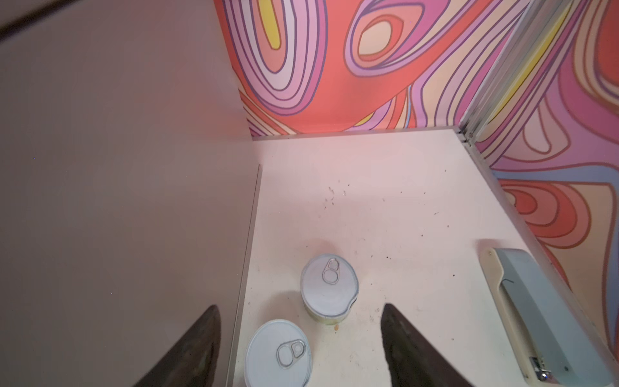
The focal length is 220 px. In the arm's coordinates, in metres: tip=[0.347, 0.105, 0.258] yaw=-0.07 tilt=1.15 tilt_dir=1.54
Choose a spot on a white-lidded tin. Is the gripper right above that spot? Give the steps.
White-lidded tin: pixel (278, 356)
Spot straight below the gripper: (309, 354)
Error right in the picture ≈ -0.035 m
Error up in the picture ≈ -0.001 m
Picture right, in the arm's axes = (cos(yaw), sin(yaw)) = (cos(-0.07), sin(-0.07)) = (0.998, -0.070)
Picture up, in the arm's axes = (-sin(yaw), cos(yaw)) = (0.070, 0.998)
Move = error right × picture right + error up × picture up = -0.035 × (0.998, -0.070) + (-0.001) × (0.070, 0.998) = (-0.035, 0.001) m
Goal = tip + move = (0.347, 0.105) + (-0.035, 0.001) = (0.312, 0.106) m
Distance to move = √((-0.035)² + 0.001²) = 0.035 m
Lined up (within 0.02 m)? 0.035 ≥ 0.02, so no
